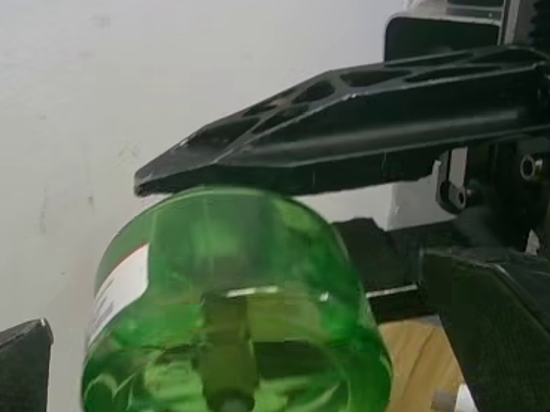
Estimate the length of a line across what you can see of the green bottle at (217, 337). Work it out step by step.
Actual span ≈ 4.2 cm
Endpoints: (91, 322), (390, 359)
Span in the image = √((390 − 91)² + (359 − 322)²) = 301 px
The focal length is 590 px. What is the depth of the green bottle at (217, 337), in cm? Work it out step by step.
Distance from the camera = focal length × actual span ÷ span in the image = 590 × 4.2 ÷ 301 = 8.2 cm
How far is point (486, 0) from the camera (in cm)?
13.8
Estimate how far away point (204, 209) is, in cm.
8.9
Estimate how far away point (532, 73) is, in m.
0.099
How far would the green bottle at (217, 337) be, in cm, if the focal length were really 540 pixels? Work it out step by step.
Distance from the camera = focal length × actual span ÷ span in the image = 540 × 4.2 ÷ 301 = 7.5 cm
